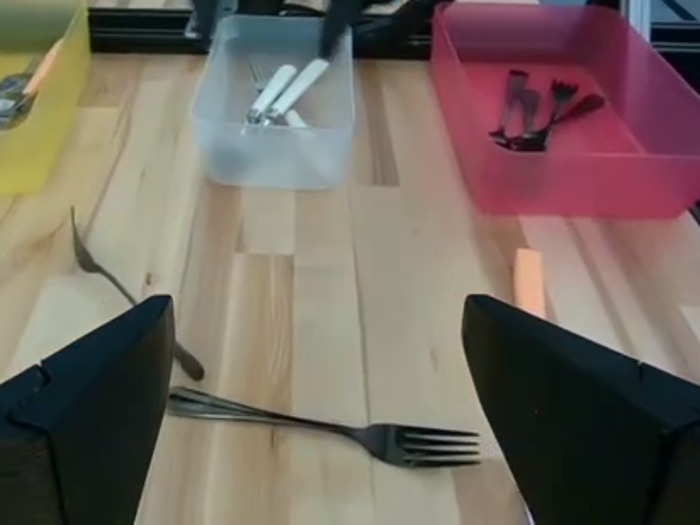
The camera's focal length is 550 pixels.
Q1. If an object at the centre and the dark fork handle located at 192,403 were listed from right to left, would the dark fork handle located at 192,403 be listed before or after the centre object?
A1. after

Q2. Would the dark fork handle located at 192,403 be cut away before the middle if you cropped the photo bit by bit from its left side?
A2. yes

